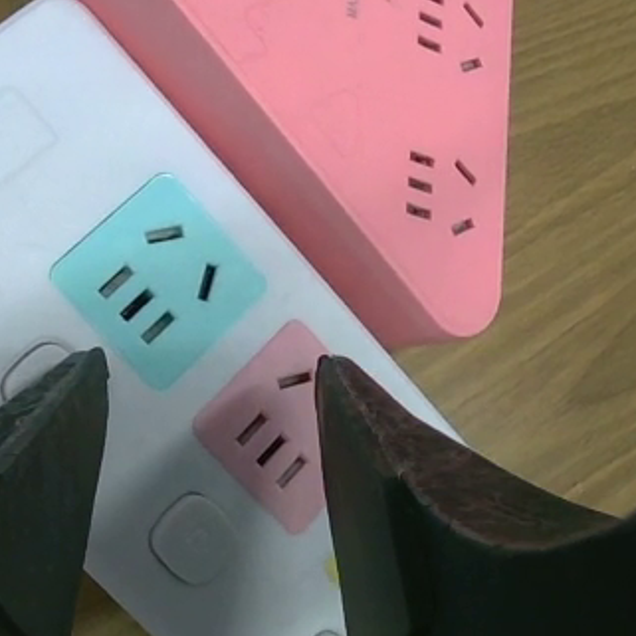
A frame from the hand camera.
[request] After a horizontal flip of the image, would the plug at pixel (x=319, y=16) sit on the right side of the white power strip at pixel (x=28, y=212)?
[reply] No
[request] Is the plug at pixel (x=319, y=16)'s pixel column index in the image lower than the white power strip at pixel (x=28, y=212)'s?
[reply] No
